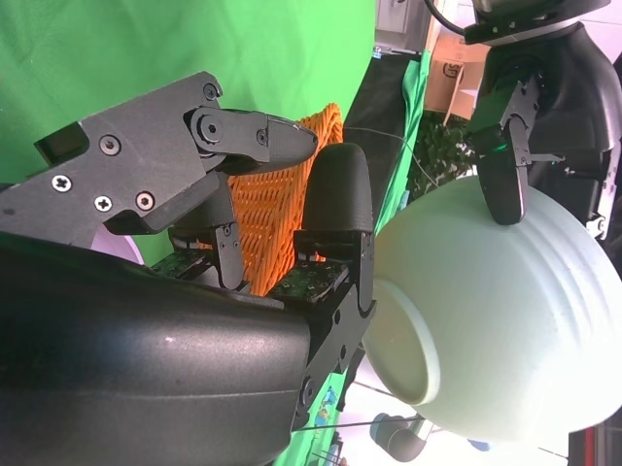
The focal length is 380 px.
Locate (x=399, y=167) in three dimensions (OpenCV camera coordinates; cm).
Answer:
(24.4, -18.8, 109.9)

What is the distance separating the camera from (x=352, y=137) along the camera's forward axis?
3.478ft

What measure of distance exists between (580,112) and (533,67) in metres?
0.044

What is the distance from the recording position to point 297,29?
0.431m

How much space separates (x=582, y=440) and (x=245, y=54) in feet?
10.720

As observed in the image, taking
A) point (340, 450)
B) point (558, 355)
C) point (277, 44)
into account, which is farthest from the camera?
point (340, 450)

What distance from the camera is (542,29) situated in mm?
243

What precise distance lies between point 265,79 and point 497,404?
34.9 cm

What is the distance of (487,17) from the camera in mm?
267

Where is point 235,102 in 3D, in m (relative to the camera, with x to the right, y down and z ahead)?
(-0.074, -0.119, 0.345)

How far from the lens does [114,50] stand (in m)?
0.206

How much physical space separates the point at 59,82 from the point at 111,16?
0.157 feet

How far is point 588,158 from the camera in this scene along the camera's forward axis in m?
0.259

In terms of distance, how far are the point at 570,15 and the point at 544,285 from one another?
169 millimetres

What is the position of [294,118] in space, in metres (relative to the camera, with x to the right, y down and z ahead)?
(-0.028, -0.150, 0.498)

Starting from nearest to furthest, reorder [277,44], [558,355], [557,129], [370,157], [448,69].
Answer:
[558,355] → [557,129] → [277,44] → [370,157] → [448,69]

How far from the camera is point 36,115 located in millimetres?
175

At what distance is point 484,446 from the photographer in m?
1.333

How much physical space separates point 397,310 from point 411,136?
3.199 ft

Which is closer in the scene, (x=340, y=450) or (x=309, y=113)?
(x=309, y=113)

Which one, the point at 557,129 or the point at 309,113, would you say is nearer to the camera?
the point at 557,129

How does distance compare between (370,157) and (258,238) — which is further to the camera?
(370,157)

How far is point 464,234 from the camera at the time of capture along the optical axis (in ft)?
0.793
